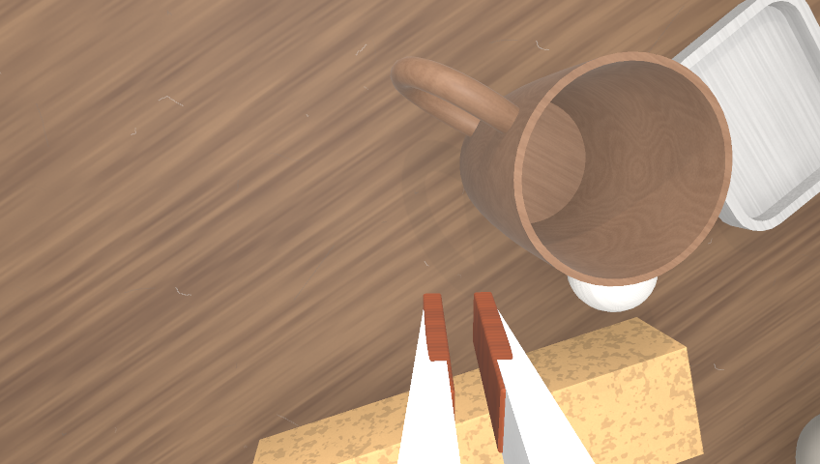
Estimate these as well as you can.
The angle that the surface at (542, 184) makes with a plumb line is 90°.
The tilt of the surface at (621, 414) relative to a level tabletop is 0°.
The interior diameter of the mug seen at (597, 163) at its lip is 67 millimeters.
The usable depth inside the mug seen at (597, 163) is 84 millimeters.
